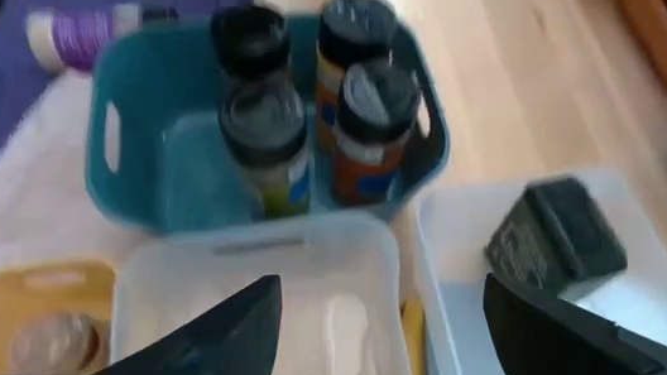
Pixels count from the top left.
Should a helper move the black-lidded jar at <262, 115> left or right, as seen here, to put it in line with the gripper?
right
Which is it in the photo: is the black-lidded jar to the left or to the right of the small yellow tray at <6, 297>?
right
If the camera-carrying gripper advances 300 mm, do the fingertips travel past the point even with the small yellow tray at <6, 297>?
yes
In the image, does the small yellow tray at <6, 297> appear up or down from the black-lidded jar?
down
